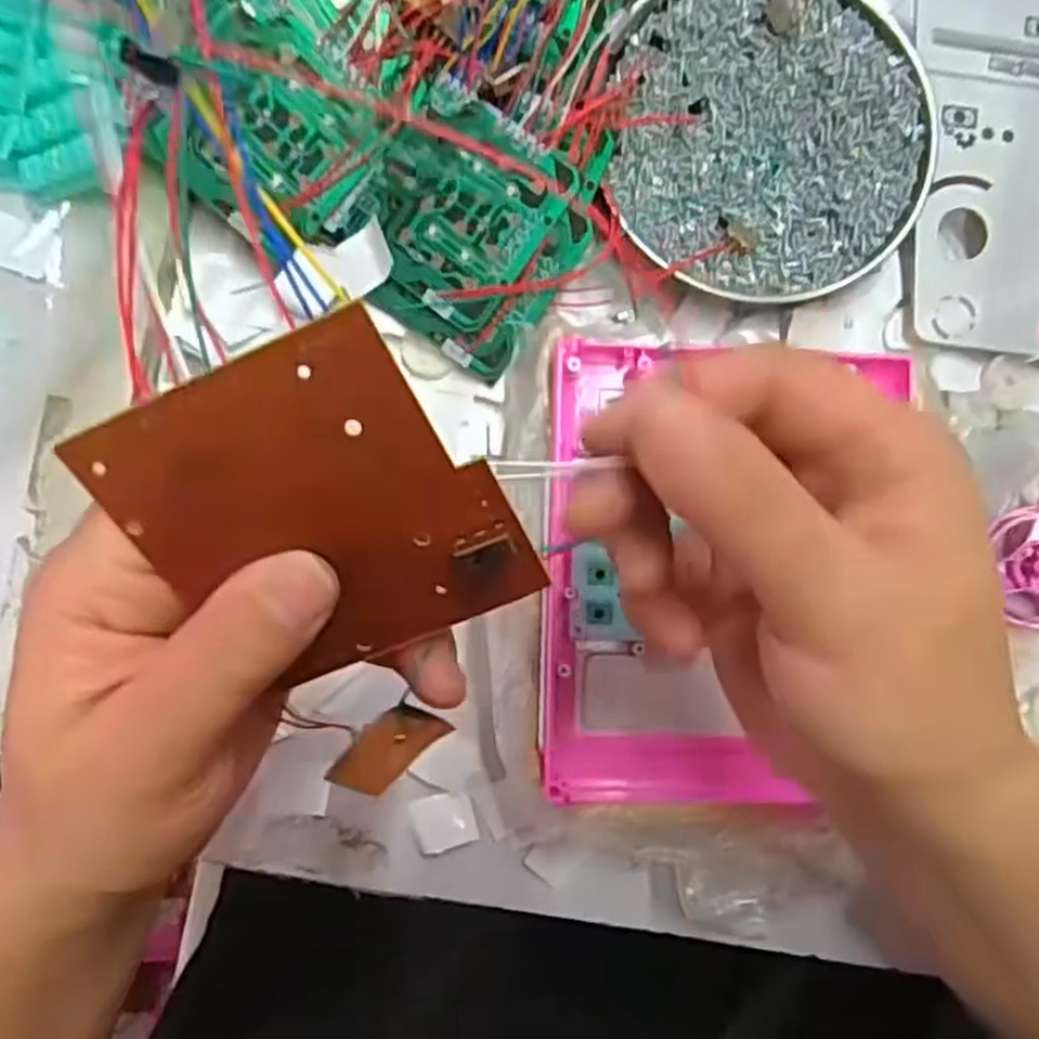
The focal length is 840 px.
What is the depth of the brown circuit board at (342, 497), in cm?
17.3
